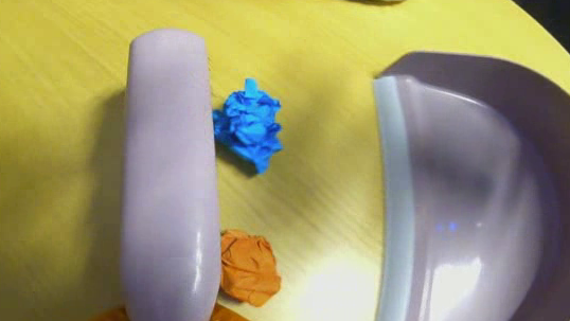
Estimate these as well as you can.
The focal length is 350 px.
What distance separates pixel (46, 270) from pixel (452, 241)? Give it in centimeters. 24.5cm
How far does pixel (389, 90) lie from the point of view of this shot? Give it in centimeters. 24.0cm
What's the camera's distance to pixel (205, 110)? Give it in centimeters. 11.9cm
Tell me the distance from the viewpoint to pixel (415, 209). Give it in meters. 0.207m
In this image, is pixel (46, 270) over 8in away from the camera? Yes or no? No
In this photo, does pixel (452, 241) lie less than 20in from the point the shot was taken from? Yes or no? Yes
